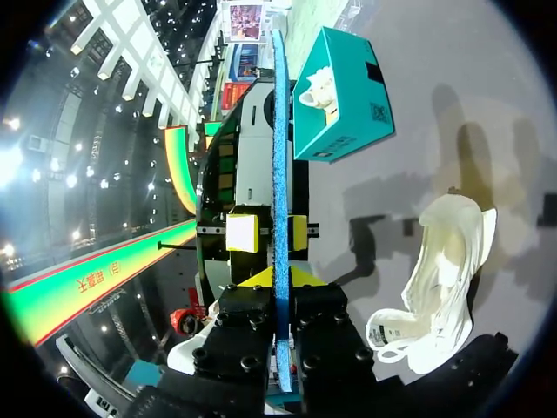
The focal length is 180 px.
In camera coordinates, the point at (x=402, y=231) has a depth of 1.0 feet.
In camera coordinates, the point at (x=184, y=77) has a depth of 19.1 feet.
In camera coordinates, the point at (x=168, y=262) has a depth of 18.6 feet.
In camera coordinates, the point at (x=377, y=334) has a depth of 0.5 feet.
